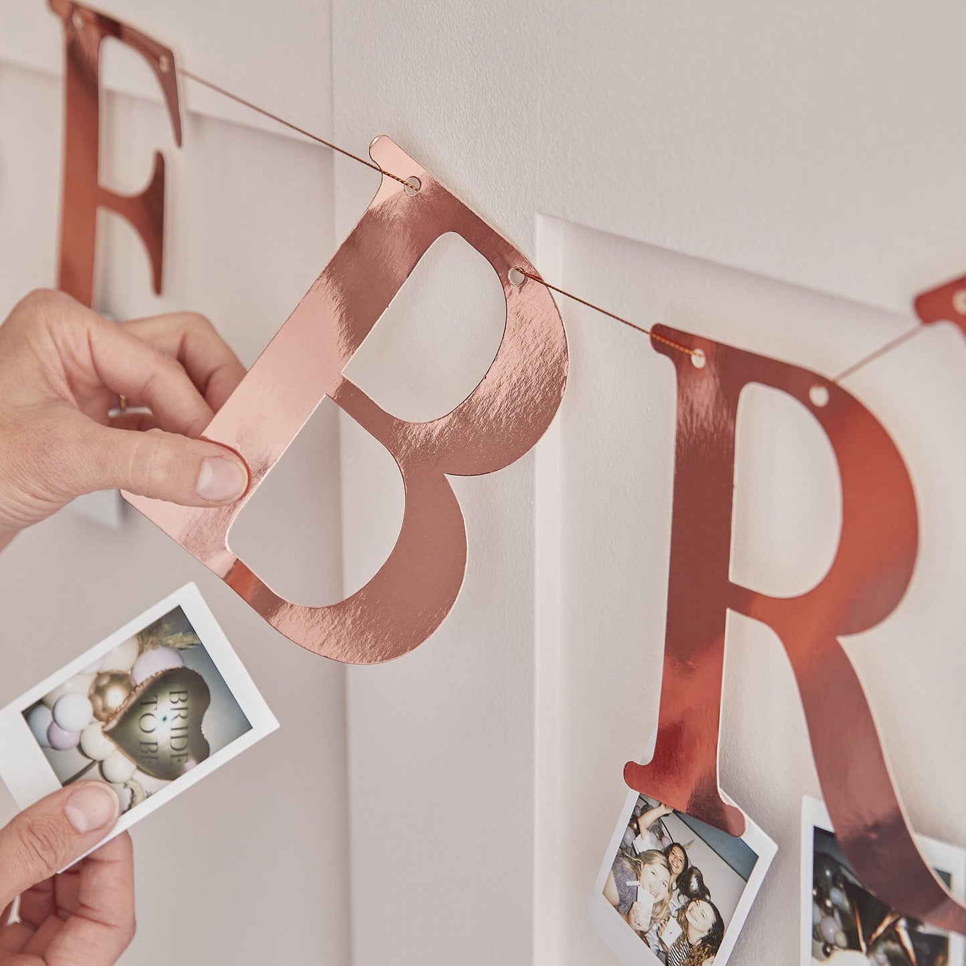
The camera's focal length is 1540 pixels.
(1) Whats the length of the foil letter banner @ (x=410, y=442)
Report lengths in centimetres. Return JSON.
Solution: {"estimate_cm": 13.8}
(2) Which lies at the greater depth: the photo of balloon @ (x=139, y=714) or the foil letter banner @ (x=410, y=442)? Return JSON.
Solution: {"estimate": "photo of balloon"}
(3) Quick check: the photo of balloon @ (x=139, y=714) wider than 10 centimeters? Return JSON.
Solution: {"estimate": false}
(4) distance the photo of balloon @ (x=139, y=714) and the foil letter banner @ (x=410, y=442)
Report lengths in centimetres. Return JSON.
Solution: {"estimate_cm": 14.7}
